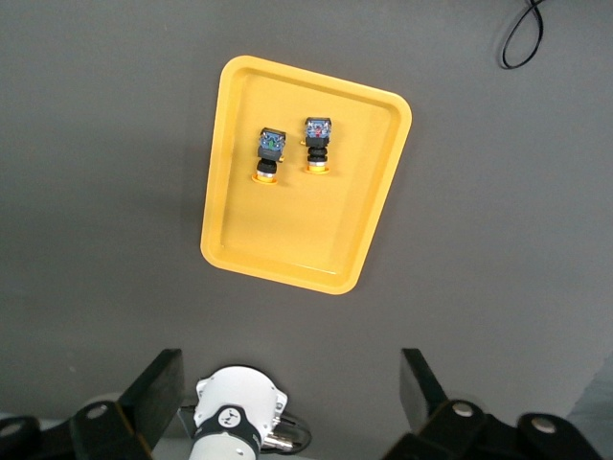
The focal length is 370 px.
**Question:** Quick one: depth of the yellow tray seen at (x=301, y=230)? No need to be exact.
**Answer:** It's roughly 62 centimeters from the lens.

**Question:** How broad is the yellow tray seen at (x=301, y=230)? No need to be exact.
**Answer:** Somewhere near 27 centimeters.

